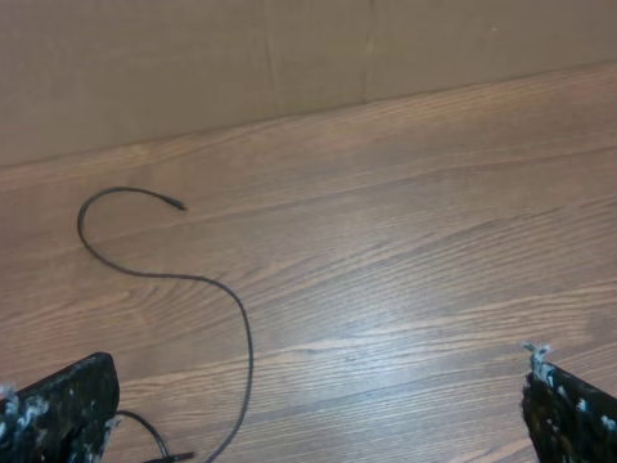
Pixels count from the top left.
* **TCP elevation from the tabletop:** 45.6 centimetres.
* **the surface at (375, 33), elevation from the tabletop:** 13.5 centimetres.
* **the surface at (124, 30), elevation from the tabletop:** 19.9 centimetres.
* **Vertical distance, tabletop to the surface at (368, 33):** 13.7 centimetres.
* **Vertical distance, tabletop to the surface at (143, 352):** 0.0 centimetres.
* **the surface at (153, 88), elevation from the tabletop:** 10.5 centimetres.
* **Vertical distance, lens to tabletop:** 55.7 centimetres.
